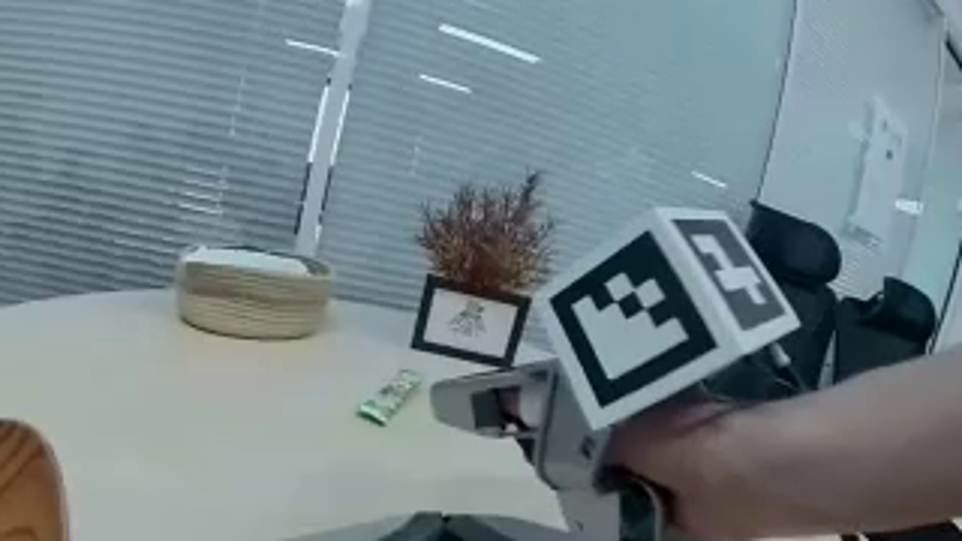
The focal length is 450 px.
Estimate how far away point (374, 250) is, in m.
0.860
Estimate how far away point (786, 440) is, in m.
0.141
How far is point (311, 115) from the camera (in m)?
0.774
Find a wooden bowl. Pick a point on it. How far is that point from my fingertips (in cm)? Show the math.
Where the fingertips would meet: pixel (462, 506), depth: about 11.0 cm
Wooden bowl: pixel (229, 299), depth: about 51.8 cm
Forward = object depth - fingertip depth = 51.8 - 11.0 = 40.8 cm
Right of the fingertips: about -25.0 cm
Down from the fingertips: about -5.2 cm
Distance = sqrt(forward^2 + right^2 + down^2) = sqrt(40.8^2 + (-25.0)^2 + (-5.2)^2) = 48.1 cm
